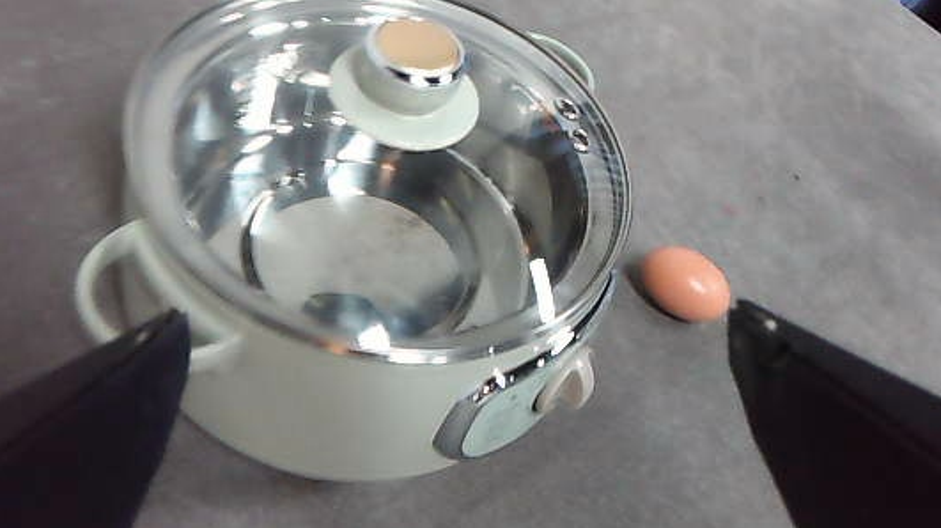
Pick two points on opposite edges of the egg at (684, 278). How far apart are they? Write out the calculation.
Physical size ≈ 4.8 cm
Edges: (657, 310), (705, 255)
Size in the image = sqrt((705 - 657)^2 + (310 - 255)^2) = 73 px
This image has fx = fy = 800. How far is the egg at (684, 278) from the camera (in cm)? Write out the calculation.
Depth = focal length * physical size / size in the image = 800 * 4.8 / 73 = 52.6 cm
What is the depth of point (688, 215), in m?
0.60
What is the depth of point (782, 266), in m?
0.58
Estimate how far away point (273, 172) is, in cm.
45.5
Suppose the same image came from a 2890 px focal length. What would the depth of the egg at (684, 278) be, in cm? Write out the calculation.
Depth = focal length * physical size / size in the image = 2890 * 4.8 / 73 = 190.0 cm
